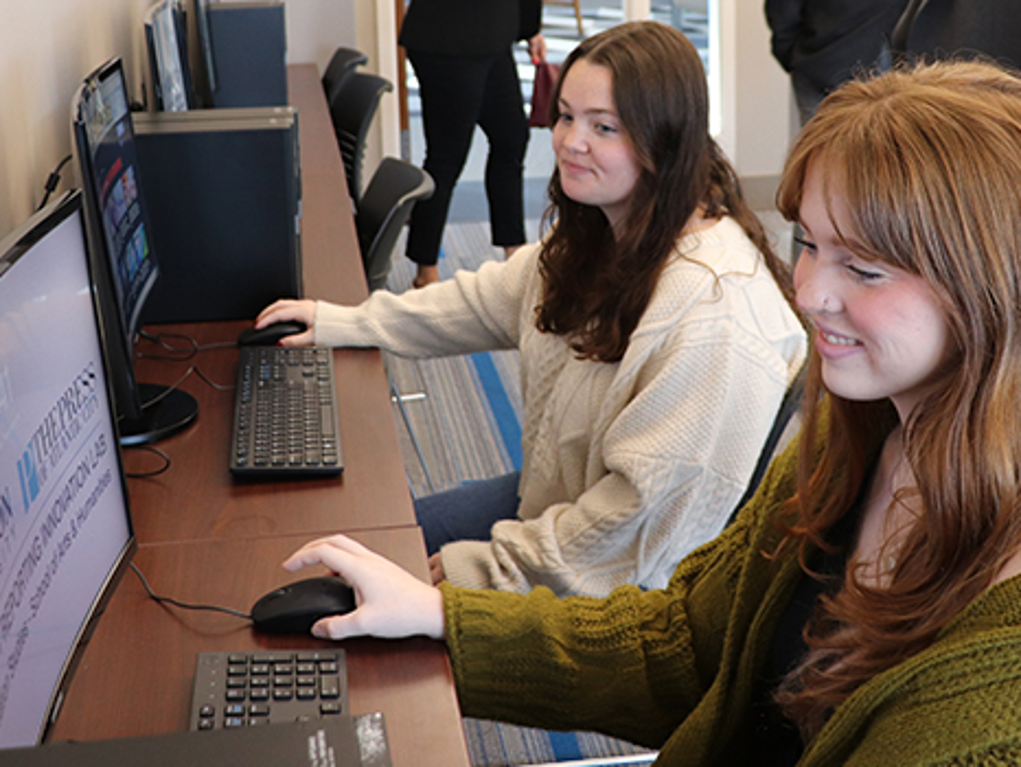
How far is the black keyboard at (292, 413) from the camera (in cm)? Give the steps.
Edges: (281, 346), (281, 479)
Physical size ≈ 16.7 cm
Size in the image = 479 - 346 = 133 px
Focal length ≈ 1400 px
Depth = focal length · physical size / size in the image = 1400 · 16.7 / 133 = 175.8 cm
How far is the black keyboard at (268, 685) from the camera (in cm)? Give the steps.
Edges: (192, 694), (347, 688)
Physical size ≈ 12.9 cm
Size in the image = √((347 - 192)² + (694 - 688)²) = 155 px
Depth = focal length · physical size / size in the image = 1400 · 12.9 / 155 = 116.5 cm
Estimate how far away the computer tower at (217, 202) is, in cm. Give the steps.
Edges: (217, 109), (217, 321)
Physical size ≈ 33.1 cm
Size in the image = 321 - 109 = 212 px
Depth = focal length · physical size / size in the image = 1400 · 33.1 / 212 = 218.6 cm
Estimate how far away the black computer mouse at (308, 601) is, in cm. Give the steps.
Edges: (251, 625), (353, 588)
Physical size ≈ 9.7 cm
Size in the image = √((353 - 251)² + (625 - 588)²) = 109 px
Depth = focal length · physical size / size in the image = 1400 · 9.7 / 109 = 124.6 cm
